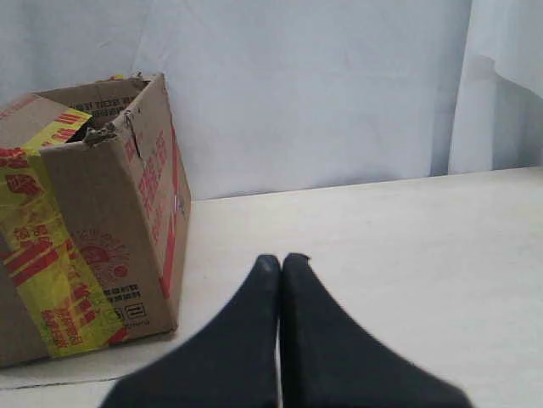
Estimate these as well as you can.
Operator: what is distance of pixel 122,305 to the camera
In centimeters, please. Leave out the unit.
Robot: 37.6
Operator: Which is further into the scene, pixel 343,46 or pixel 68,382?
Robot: pixel 343,46
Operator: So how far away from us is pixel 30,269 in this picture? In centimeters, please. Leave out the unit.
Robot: 33.0
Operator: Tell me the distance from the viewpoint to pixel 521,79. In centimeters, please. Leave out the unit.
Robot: 59.2
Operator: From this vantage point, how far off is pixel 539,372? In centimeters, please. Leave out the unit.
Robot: 31.5
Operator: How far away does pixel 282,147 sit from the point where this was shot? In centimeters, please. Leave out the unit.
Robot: 66.1
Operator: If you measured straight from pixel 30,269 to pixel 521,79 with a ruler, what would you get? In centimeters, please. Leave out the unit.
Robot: 63.8
